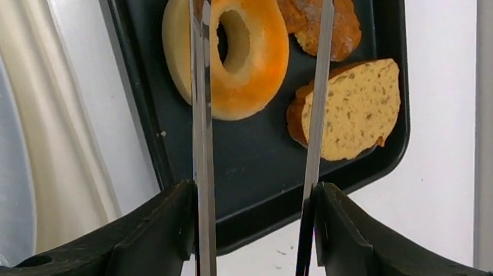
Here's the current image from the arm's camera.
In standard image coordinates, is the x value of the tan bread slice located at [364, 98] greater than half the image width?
yes
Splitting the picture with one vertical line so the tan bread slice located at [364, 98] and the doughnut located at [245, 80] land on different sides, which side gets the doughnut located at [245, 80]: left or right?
left
